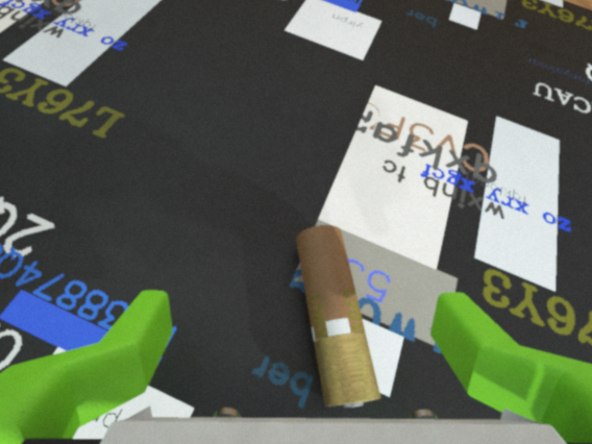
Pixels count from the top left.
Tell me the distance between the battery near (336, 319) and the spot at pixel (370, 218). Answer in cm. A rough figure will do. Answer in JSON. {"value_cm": 7}
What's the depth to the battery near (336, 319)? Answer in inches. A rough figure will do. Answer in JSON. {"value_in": 5}
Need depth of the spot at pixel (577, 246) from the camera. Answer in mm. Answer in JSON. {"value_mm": 193}
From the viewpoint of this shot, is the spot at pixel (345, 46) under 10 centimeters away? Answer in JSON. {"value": false}
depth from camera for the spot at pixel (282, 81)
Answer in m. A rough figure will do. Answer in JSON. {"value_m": 0.22}
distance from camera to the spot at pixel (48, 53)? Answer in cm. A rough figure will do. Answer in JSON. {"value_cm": 20}
